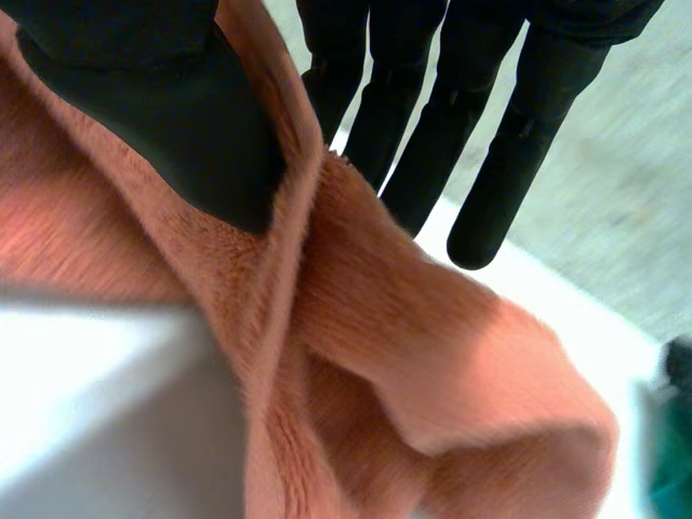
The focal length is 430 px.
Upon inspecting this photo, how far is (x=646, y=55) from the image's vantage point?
48.8 cm

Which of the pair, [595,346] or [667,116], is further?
[667,116]

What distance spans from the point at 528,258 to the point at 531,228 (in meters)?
0.042

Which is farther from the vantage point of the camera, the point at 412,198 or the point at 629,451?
the point at 629,451

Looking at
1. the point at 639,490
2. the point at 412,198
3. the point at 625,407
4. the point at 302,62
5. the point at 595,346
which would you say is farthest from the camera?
the point at 302,62

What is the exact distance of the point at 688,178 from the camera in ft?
1.638

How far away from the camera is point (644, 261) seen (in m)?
0.537

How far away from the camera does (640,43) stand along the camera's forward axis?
0.488m

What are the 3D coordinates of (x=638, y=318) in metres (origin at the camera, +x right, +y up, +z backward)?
(0.389, -0.082, -0.555)

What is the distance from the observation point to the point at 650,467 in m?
0.258

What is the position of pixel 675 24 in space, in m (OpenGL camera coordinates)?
(0.371, 0.259, -0.472)

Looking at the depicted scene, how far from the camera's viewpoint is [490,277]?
0.420 metres

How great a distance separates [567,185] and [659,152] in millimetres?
103

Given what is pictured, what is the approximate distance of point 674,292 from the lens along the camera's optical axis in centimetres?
53.2

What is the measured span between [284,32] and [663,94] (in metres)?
0.516

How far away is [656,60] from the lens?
48.5cm

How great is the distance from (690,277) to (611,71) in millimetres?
270

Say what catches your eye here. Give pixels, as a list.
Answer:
- towel [410, 367]
